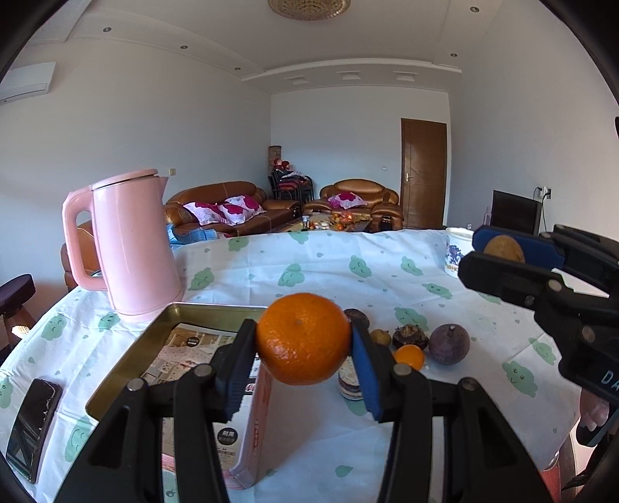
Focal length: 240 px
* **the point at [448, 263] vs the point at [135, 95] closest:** The point at [448, 263]
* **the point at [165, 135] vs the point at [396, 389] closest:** The point at [396, 389]
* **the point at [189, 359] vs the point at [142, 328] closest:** The point at [189, 359]
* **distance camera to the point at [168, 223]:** 2190 millimeters
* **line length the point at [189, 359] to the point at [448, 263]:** 513 millimeters
